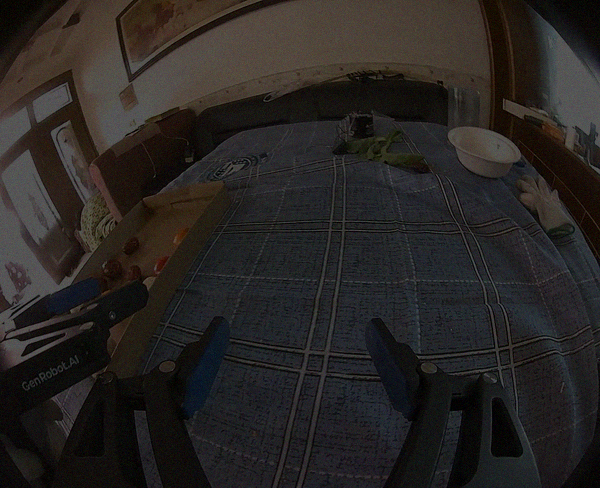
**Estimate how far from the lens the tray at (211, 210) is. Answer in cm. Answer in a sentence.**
From the lens, the tray at (211, 210) is about 28.1 centimetres away.

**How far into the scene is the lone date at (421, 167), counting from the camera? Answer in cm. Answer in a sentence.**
As far as I can tell, the lone date at (421, 167) is 30.4 centimetres from the camera.

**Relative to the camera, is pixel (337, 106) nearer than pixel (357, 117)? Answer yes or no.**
no

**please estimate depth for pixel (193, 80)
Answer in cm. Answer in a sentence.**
The depth of pixel (193, 80) is 133.8 centimetres.

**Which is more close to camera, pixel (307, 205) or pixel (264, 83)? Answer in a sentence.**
When pixel (307, 205) and pixel (264, 83) are compared by distance to the camera, the closer is pixel (307, 205).

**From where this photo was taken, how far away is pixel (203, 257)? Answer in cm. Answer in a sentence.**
The picture puts pixel (203, 257) at a depth of 25.7 centimetres.

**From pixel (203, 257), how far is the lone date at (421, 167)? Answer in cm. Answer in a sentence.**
The actual distance between pixel (203, 257) and the lone date at (421, 167) is close to 34.1 centimetres.

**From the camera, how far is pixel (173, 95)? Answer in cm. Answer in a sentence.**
The distance from the camera to pixel (173, 95) is 146.4 centimetres.

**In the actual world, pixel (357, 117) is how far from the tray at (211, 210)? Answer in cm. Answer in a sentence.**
The distance separating pixel (357, 117) and the tray at (211, 210) is roughly 38.8 centimetres.

